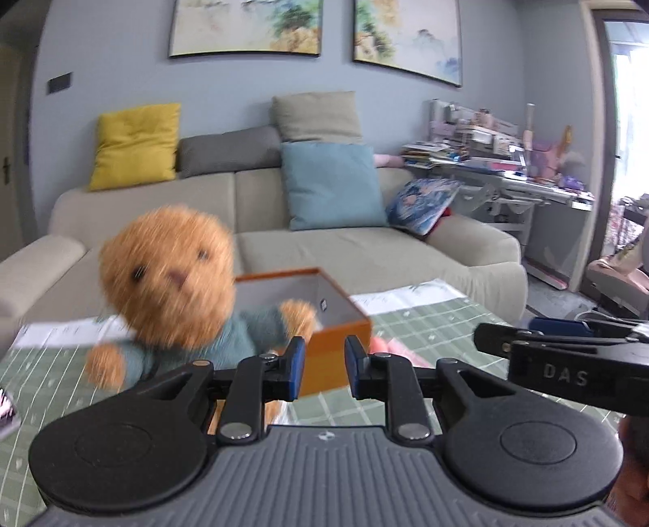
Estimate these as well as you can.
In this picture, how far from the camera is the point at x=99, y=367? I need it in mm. Around 156 mm.
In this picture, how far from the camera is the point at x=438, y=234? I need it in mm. Around 1164 mm.
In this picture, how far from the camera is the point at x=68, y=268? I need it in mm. Around 832 mm.
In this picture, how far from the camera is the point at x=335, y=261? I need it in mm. Around 892 mm.
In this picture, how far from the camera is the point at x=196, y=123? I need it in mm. Around 1237 mm.
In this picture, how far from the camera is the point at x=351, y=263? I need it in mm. Around 885 mm.
